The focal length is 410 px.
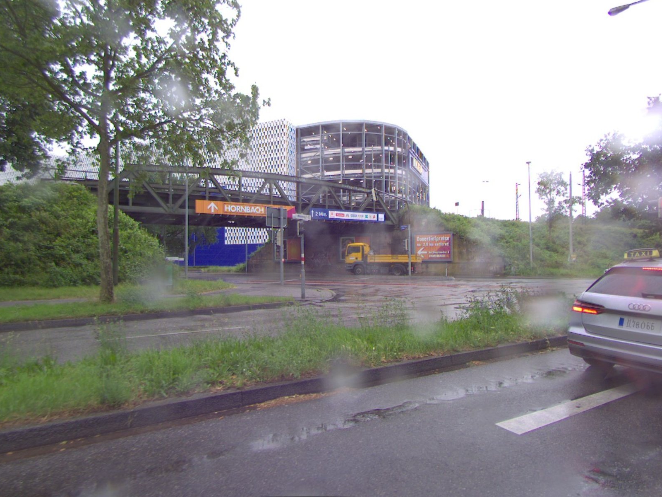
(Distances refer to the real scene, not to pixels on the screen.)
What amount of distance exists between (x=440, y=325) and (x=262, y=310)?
8127mm

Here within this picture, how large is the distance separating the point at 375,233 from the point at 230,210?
16.9 m

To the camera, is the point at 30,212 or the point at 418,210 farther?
the point at 418,210

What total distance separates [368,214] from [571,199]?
24.3 m

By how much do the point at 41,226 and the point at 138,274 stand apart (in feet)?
21.6

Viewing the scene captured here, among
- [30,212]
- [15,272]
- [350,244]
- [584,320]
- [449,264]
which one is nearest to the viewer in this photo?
[584,320]

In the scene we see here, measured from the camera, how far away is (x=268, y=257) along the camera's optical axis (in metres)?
49.0

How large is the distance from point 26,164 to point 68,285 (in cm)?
567

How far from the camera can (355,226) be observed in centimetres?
4653

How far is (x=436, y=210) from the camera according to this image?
1717 inches

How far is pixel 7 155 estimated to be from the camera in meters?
16.5

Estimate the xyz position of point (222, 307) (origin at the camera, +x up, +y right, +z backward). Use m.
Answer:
(-1.78, -3.38, -12.48)

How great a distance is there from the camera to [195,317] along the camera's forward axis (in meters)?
12.1

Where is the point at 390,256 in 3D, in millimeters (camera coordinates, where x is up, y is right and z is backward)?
(-748, 5305, -36991)

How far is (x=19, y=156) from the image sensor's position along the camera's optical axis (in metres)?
16.9

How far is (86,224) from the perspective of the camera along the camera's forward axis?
918 inches

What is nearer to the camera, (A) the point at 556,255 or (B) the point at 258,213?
(B) the point at 258,213

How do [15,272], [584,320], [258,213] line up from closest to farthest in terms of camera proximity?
1. [584,320]
2. [15,272]
3. [258,213]

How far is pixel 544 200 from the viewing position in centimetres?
5028

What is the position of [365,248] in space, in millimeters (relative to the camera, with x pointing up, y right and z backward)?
(6, 3156, -38104)

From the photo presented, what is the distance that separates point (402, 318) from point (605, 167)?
208 ft

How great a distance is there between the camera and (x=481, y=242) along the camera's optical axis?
40.3 meters

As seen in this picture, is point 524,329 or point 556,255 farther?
point 556,255
